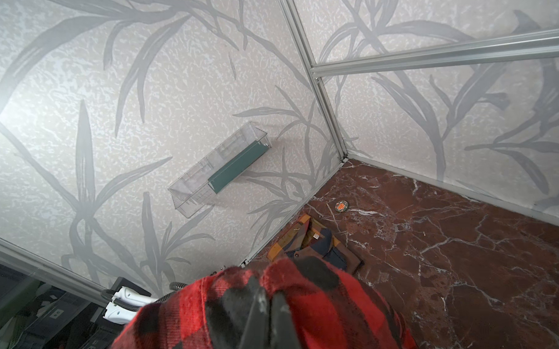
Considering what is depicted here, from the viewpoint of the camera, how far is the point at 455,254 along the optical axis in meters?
0.538

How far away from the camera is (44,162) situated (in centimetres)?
48.8

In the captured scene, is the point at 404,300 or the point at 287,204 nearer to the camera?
the point at 404,300

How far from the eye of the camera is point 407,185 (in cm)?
72.8

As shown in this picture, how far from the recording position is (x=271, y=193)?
2.917ft

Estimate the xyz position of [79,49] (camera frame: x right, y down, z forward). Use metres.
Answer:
(-0.480, -0.280, 0.467)

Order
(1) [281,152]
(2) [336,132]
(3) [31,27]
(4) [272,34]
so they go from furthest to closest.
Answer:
(2) [336,132], (1) [281,152], (4) [272,34], (3) [31,27]

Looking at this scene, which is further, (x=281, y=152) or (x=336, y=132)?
(x=336, y=132)

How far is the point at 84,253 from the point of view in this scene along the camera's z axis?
1.942 feet

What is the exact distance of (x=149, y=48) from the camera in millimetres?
535

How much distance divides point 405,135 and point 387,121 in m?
0.069

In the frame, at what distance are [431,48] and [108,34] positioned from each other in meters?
0.749

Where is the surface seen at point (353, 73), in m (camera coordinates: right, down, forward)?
(0.233, -0.302, 0.685)

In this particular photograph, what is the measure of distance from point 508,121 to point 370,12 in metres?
0.377

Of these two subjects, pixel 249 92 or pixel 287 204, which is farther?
pixel 287 204

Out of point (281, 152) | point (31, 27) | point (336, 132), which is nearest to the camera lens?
point (31, 27)

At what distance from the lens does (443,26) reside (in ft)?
1.463

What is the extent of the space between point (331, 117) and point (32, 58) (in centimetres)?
90.4

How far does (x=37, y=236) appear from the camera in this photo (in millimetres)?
522

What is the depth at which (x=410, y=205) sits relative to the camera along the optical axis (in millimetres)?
674

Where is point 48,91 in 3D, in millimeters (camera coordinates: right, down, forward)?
(-552, -186, 459)

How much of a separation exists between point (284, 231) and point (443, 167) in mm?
560

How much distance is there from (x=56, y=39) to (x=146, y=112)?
0.717 ft
